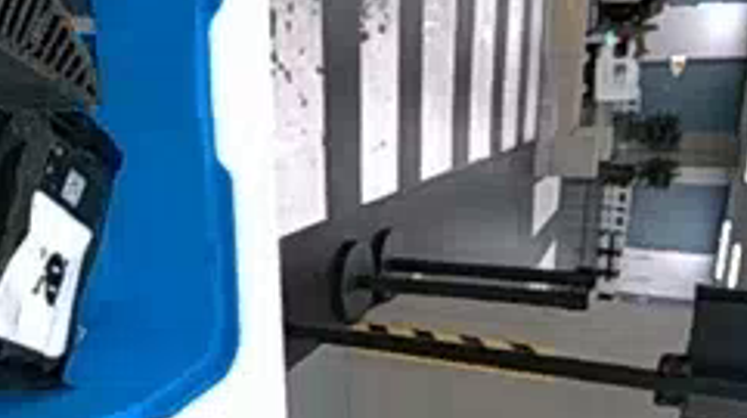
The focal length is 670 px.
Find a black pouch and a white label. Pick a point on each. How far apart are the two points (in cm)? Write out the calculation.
Black pouch: pixel (26, 243), depth ~ 29.2 cm
White label: pixel (35, 292), depth ~ 30.1 cm
Offset in the image plane ~ 2.2 cm
Depth offset = 30.1 - 29.2 = 0.9 cm
Total distance = sqrt(offset in the image plane**2 + depth offset**2) = sqrt(2.2**2 + 0.9**2) = 2.4 cm
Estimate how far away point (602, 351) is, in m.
2.427
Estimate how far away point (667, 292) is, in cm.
1165.3
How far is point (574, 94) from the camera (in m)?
6.711
